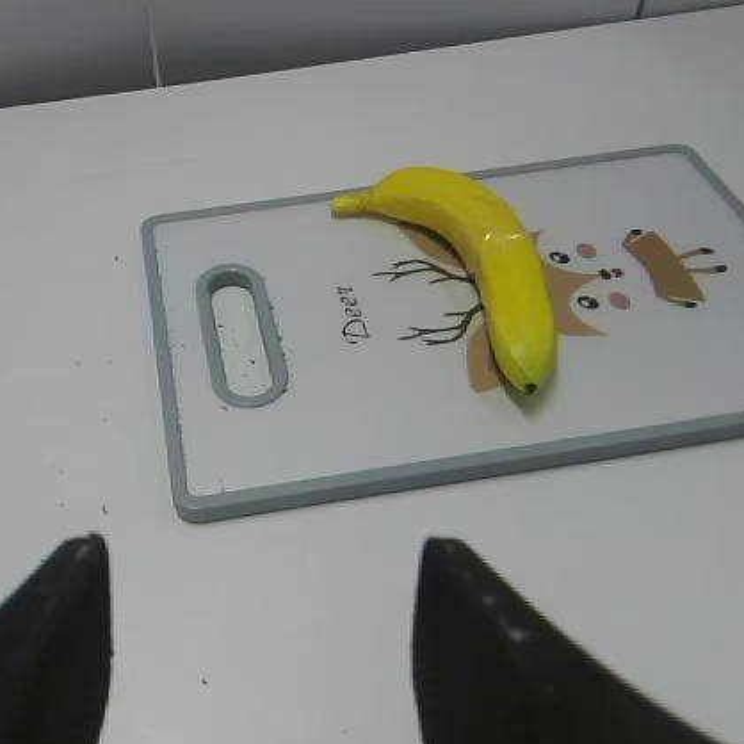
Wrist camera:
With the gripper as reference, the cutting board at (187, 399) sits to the left.
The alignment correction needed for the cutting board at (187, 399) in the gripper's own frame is 4 centimeters left and 11 centimeters down.
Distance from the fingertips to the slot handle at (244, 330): 39 centimeters.
